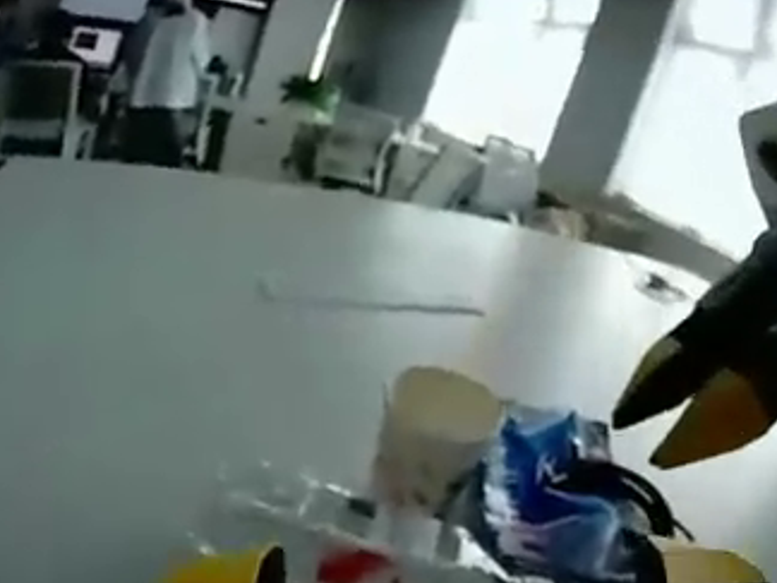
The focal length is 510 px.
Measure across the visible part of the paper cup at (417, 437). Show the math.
True span ≈ 5.1 cm
Edges: (384, 421), (472, 465)
Apparent span = √((472 - 384)² + (465 - 421)²) = 98 px
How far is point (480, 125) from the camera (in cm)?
375.0
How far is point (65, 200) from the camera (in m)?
0.567
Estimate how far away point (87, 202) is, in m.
0.584
